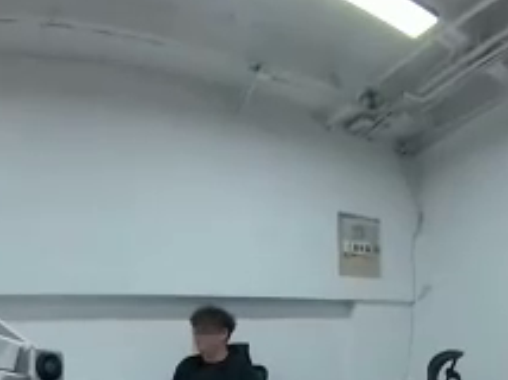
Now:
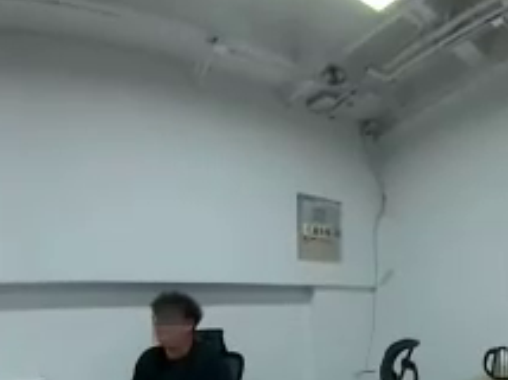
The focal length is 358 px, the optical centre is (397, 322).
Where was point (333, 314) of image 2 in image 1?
[373, 327]
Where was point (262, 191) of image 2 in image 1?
[303, 210]
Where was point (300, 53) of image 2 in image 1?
[339, 78]
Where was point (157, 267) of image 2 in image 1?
[202, 282]
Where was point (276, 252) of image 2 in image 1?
[318, 269]
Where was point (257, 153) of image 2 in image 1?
[299, 173]
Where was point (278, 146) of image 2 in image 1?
[319, 166]
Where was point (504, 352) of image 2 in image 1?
out of view
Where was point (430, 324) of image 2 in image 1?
[468, 334]
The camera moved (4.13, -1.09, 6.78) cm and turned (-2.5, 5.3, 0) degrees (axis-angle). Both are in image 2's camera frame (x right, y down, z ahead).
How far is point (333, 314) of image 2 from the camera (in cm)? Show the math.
In image 1: (373, 327)
Lens distortion: small
Corrected for the turn = (373, 327) rotated by (2.5, -5.3, 0) degrees = (339, 311)
Parallax in x = 339 − 333 = 6 px, too small to triangulate
Depth by eye ≈ 315.9 cm
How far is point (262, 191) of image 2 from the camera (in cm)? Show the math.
In image 1: (303, 210)
Lens distortion: too large to triangulate
Depth by eye ≈ 259.5 cm
